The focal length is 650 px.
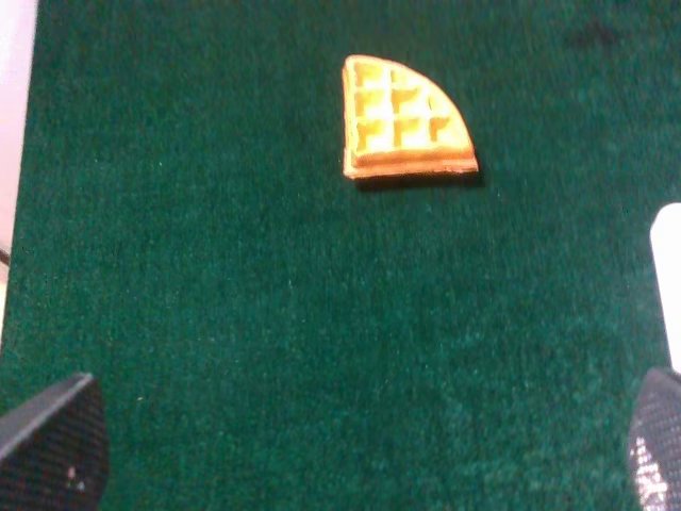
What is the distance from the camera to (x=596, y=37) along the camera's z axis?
469 millimetres

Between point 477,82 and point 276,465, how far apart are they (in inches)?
11.46

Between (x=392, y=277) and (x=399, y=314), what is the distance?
0.025 meters

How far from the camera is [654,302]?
391 mm

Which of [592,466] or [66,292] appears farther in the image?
[66,292]

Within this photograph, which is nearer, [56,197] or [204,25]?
[56,197]

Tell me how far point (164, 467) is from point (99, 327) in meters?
0.098

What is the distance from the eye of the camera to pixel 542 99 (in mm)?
452

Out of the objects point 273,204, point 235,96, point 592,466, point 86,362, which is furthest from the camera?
point 235,96

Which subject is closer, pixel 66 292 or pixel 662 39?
pixel 66 292

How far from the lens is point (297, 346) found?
39.7 cm

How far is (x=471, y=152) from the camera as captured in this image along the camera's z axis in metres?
0.408

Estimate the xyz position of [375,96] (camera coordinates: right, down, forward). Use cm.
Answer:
(2.3, -10.3, 42.4)

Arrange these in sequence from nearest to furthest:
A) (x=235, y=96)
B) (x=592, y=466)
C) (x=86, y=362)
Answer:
(x=592, y=466), (x=86, y=362), (x=235, y=96)

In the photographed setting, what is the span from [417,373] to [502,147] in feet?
0.545

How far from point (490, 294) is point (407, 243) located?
0.201 ft

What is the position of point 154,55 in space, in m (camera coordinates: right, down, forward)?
(-0.139, -0.148, 0.491)

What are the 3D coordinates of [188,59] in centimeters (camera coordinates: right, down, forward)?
(-11.3, -14.5, 48.8)

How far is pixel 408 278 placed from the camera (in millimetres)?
409

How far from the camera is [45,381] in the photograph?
0.393 meters

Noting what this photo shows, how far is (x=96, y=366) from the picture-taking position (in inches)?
15.65

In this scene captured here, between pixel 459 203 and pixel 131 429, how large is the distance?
0.246m

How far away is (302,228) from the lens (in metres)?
0.428
